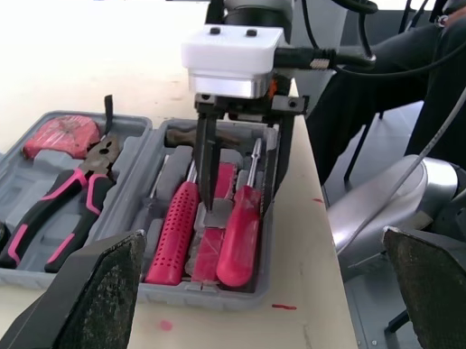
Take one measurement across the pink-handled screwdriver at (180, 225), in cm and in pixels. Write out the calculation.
True size ≈ 2.1 cm
Endpoints: (165, 220), (193, 229)
Size in the image = sqrt((193 - 165)^2 + (229 - 220)^2) = 29 px
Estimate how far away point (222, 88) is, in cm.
17.4
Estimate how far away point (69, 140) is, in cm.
33.2
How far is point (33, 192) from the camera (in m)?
0.291
